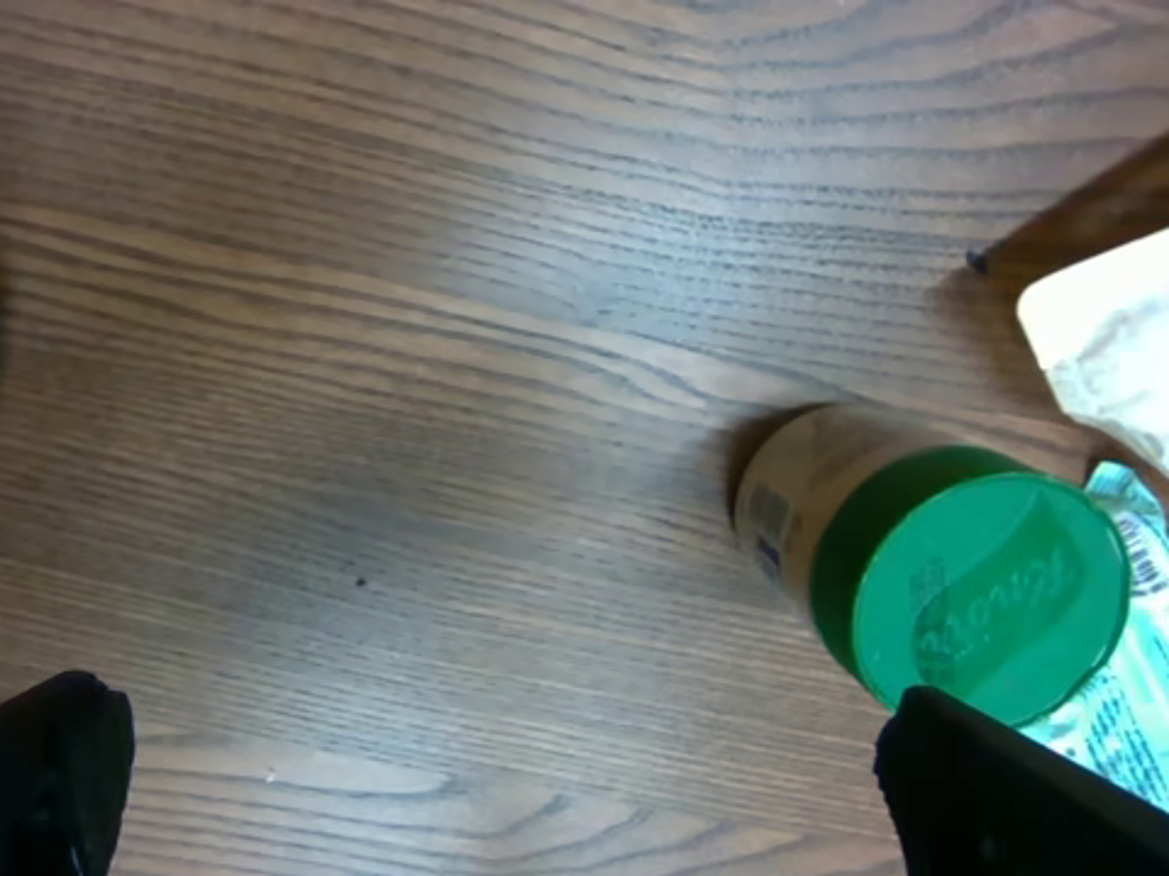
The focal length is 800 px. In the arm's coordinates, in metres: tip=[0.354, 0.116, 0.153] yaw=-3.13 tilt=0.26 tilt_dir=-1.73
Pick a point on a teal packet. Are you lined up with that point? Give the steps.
Teal packet: at (1143, 723)
Going straight down, the gripper lands at: (473, 449)
Error right in the image ≈ 0.212 m
Error up in the image ≈ -0.083 m
Image right, in the arm's axes = (cos(yaw), sin(yaw)) = (cos(-3.13), sin(-3.13)) = (-1.000, -0.012)
Image up, in the arm's axes = (-sin(yaw), cos(yaw)) = (0.012, -1.000)
Move = error right × image right + error up × image up = 0.212 × (-1.000, -0.012) + (-0.083) × (0.012, -1.000) = (-0.213, 0.080) m
New position = tip + move = (0.354, 0.116) + (-0.213, 0.080) = (0.141, 0.196) m
Length of the move = √((-0.213)² + 0.080²) = 0.228 m
Lined up (within 0.02 m)? 0.228 ≥ 0.02, so no
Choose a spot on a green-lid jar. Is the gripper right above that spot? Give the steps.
Green-lid jar: at (948, 562)
Going straight down, the gripper lands at: (473, 449)
Error right in the image ≈ 0.105 m
Error up in the image ≈ -0.009 m
Image right, in the arm's axes = (cos(yaw), sin(yaw)) = (cos(-3.13), sin(-3.13)) = (-1.000, -0.012)
Image up, in the arm's axes = (-sin(yaw), cos(yaw)) = (0.012, -1.000)
Move = error right × image right + error up × image up = 0.105 × (-1.000, -0.012) + (-0.009) × (0.012, -1.000) = (-0.105, 0.008) m
New position = tip + move = (0.354, 0.116) + (-0.105, 0.008) = (0.249, 0.124) m
Length of the move = √((-0.105)² + 0.008²) = 0.105 m
Lined up (within 0.02 m)? 0.105 ≥ 0.02, so no
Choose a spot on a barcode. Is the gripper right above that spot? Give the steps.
Barcode: at (1148, 552)
Going straight down, the gripper lands at: (473, 449)
Error right in the image ≈ 0.209 m
Error up in the image ≈ -0.027 m
Image right, in the arm's axes = (cos(yaw), sin(yaw)) = (cos(-3.13), sin(-3.13)) = (-1.000, -0.012)
Image up, in the arm's axes = (-sin(yaw), cos(yaw)) = (0.012, -1.000)
Move = error right × image right + error up × image up = 0.209 × (-1.000, -0.012) + (-0.027) × (0.012, -1.000) = (-0.209, 0.024) m
New position = tip + move = (0.354, 0.116) + (-0.209, 0.024) = (0.145, 0.140) m
Length of the move = √((-0.209)² + 0.024²) = 0.210 m
Lined up (within 0.02 m)? 0.210 ≥ 0.02, so no
